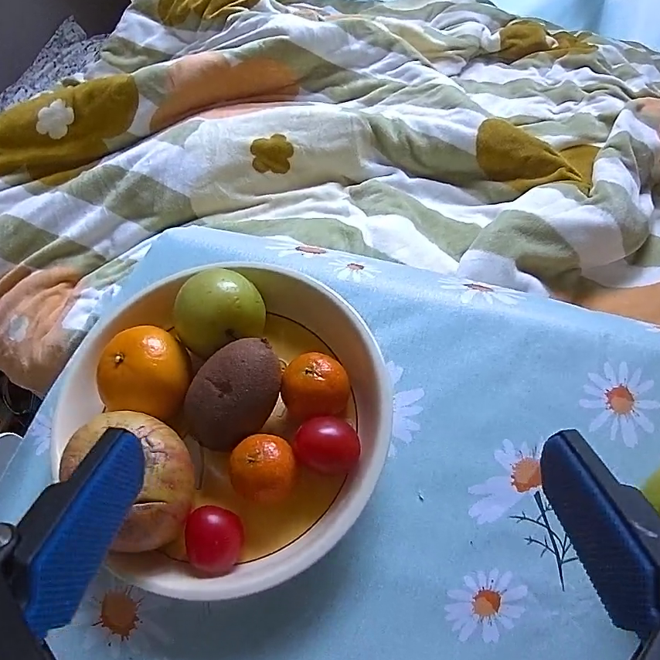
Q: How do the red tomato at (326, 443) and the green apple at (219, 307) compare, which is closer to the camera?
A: red tomato
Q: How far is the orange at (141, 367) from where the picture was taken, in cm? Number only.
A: 23.8
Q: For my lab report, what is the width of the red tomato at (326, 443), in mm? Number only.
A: 33
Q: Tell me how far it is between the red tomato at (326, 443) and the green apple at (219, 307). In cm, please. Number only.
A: 9.7
